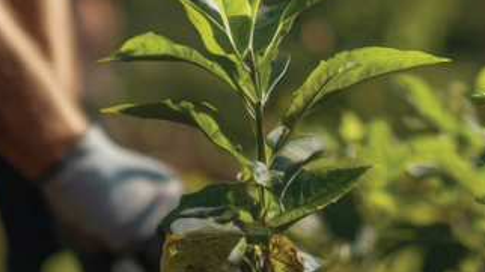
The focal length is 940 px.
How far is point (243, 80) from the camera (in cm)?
86.3
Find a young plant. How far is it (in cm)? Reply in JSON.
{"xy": [259, 185], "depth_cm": 83.2}
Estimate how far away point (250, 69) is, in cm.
86.3
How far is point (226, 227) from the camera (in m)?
0.817
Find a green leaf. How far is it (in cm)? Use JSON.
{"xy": [348, 77], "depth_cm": 82.3}
